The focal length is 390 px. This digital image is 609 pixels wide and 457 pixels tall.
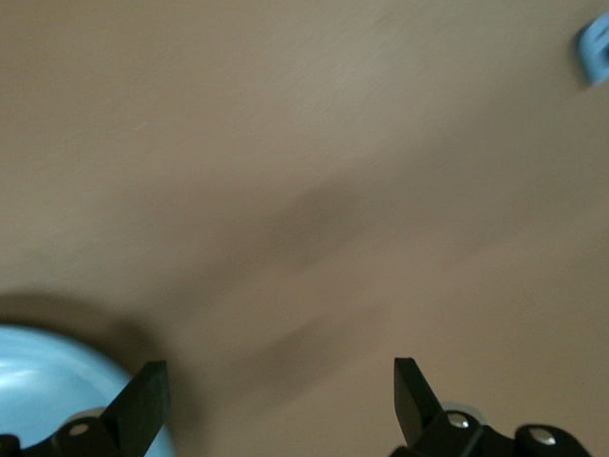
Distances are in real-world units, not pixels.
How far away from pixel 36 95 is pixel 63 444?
0.184 meters

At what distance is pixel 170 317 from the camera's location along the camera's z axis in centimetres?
23.3

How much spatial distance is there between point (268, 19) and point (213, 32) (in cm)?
3.1

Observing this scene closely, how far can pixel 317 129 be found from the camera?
21.8 centimetres

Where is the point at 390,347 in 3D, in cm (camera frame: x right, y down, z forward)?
(5.6, 7.7, 24.8)

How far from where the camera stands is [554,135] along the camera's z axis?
0.756 ft

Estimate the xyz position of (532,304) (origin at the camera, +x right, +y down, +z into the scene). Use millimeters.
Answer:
(150, 50, 251)

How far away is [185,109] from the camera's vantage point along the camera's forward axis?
21.1 cm

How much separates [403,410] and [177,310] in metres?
0.150

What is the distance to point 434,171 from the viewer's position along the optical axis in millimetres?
229

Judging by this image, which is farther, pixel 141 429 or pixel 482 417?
pixel 482 417

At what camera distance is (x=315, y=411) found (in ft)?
0.829

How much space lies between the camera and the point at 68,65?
0.202 m

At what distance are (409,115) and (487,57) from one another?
56 mm

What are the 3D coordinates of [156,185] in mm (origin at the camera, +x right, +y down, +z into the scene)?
(-84, -24, 217)

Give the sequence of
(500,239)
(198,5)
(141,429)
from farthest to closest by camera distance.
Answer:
(500,239)
(198,5)
(141,429)

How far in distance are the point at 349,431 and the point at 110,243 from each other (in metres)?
0.194

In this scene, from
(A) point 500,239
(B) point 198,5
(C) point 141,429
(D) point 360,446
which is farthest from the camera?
(D) point 360,446

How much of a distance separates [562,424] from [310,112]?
27.8 cm

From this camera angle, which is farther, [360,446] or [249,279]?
[360,446]

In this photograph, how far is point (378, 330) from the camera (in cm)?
24.5

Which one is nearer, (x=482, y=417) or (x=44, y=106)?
(x=44, y=106)

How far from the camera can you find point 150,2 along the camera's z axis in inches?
7.85
